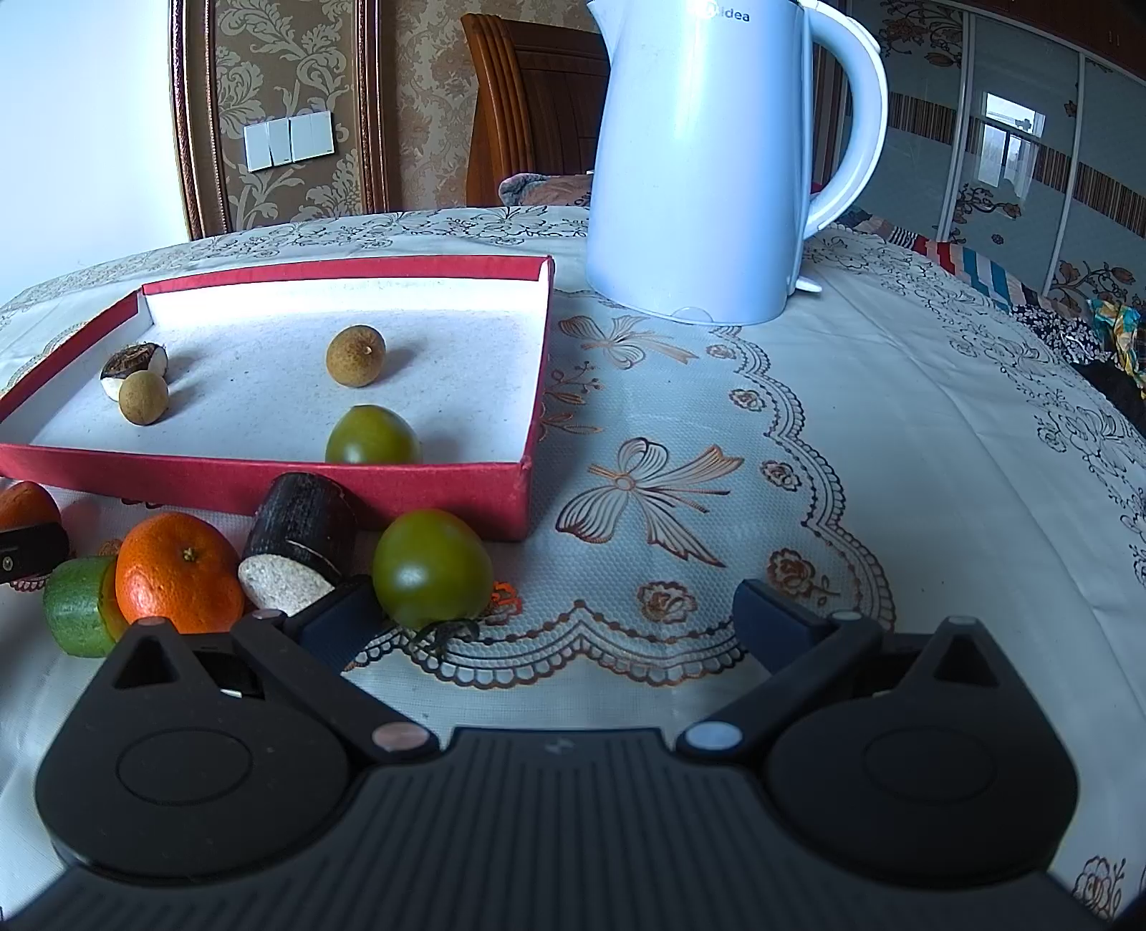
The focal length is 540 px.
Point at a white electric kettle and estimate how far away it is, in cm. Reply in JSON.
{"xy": [702, 215], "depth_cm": 29.3}
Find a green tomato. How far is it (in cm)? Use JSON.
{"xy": [431, 570], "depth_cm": 13.2}
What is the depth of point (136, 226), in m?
0.678
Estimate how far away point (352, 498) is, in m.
0.160
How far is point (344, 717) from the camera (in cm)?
5.8
